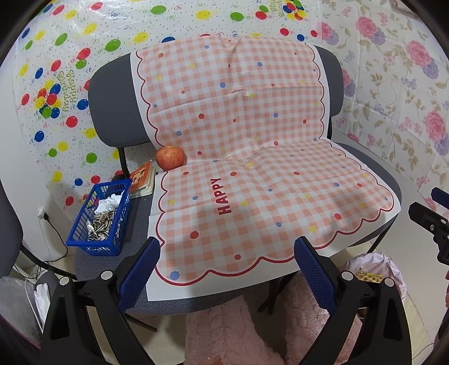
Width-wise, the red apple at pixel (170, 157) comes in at 8 cm.
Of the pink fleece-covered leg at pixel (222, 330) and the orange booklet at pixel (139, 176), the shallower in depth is the pink fleece-covered leg.
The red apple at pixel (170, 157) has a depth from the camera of 43 cm.
